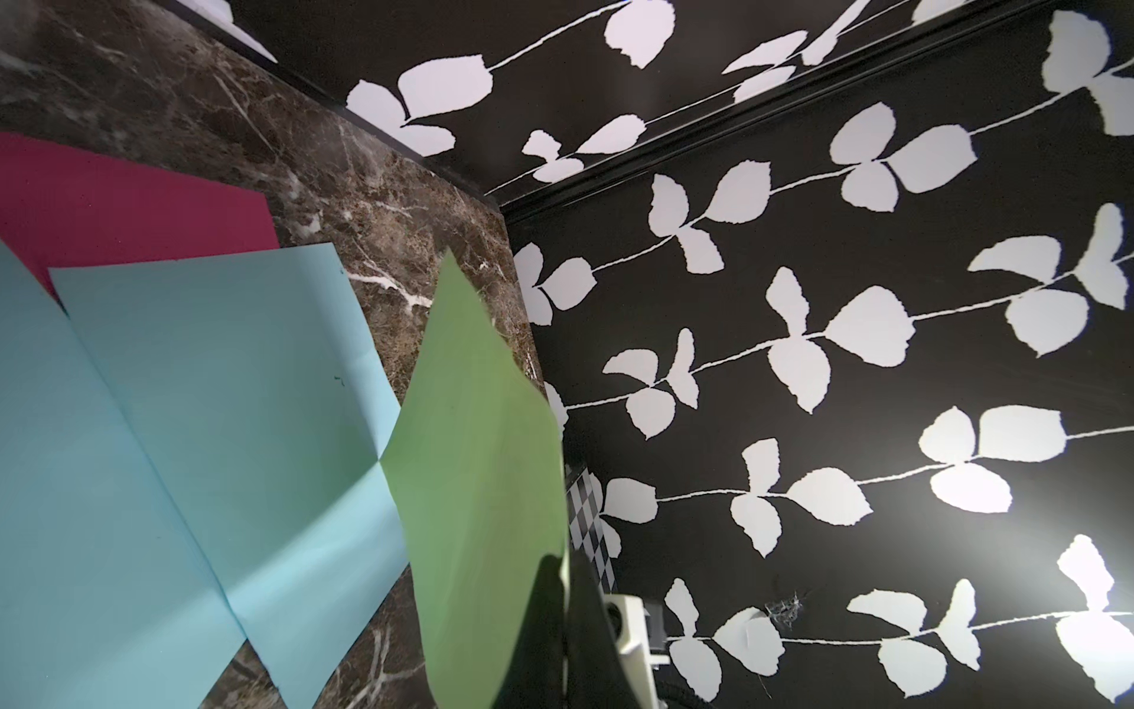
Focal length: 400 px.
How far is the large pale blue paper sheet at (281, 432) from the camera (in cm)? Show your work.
Real size ≈ 13.6 cm
Endpoints: (172, 494), (384, 375)
Apparent size = √((384 - 172)² + (494 - 375)²) = 243 px
Depth = focal length × real size / apparent size = 400 × 13.6 / 243 = 22.4 cm
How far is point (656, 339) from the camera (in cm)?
65.8
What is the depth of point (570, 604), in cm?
7.5
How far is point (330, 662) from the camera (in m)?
0.212
